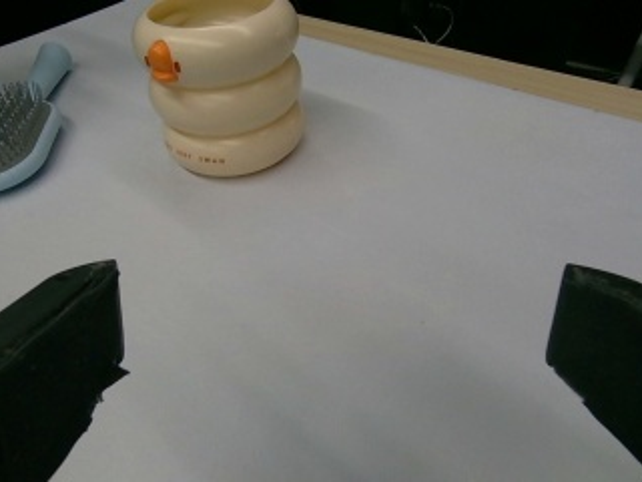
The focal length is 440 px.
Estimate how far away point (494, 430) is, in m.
0.174
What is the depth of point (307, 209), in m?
0.276
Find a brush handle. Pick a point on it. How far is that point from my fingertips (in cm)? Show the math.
Where the fingertips would meet: pixel (324, 266), depth ≈ 11.2 cm
Brush handle: pixel (53, 63), depth ≈ 42.7 cm
Ahead = object depth - fingertip depth = 42.7 - 11.2 = 31.5 cm
Right of the fingertips ≈ -24.3 cm
Down from the fingertips ≈ -18.2 cm
Straight-line distance = √(ahead² + right² + down²) = √(31.5² + (-24.3)² + (-18.2)²) = 43.7 cm
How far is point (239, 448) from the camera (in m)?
0.177
